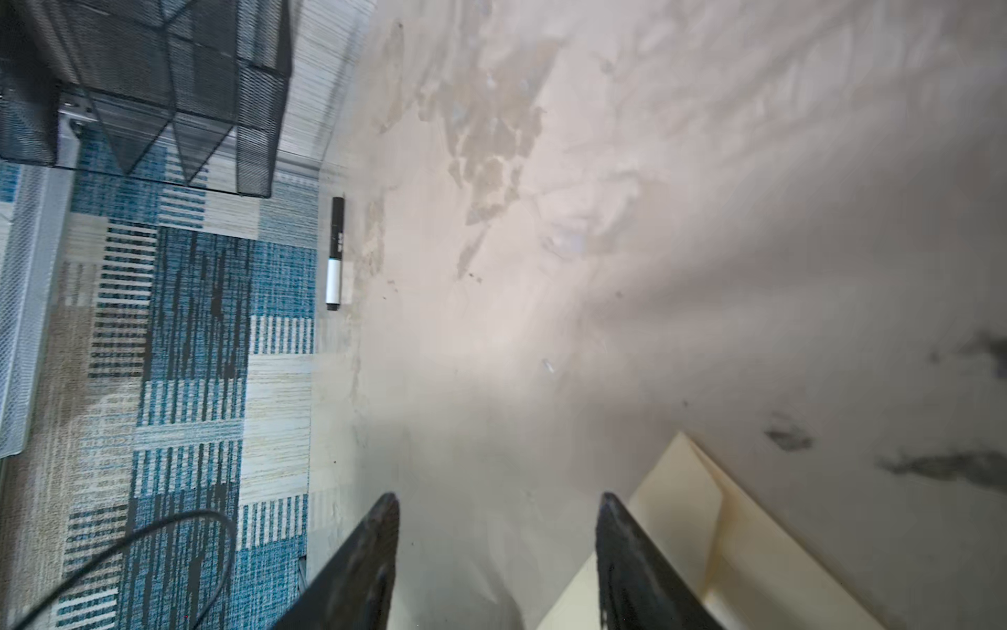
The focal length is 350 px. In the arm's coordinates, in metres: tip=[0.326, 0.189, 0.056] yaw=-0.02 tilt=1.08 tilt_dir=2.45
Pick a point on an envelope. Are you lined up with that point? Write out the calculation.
Envelope: pixel (753, 576)
Where the gripper would land if it went straight down: (608, 482)
Offset right in the picture ~ 0.042 m
Offset up in the picture ~ -0.010 m
Picture right, in the arm's axes = (cos(yaw), sin(yaw)) = (cos(-0.02), sin(-0.02)) = (1.000, -0.020)
Picture up, in the arm's axes = (-sin(yaw), cos(yaw)) = (0.020, 1.000)
Move = offset right * picture right + offset up * picture up = 0.042 * (1.000, -0.020) + (-0.010) * (0.020, 1.000) = (0.042, -0.011) m
New position = tip + move = (0.326, 0.189) + (0.042, -0.011) = (0.368, 0.178) m
Length of the move = sqrt(0.042**2 + (-0.011)**2) = 0.043 m
Lined up (within 0.02 m)? 0.043 >= 0.02, so no
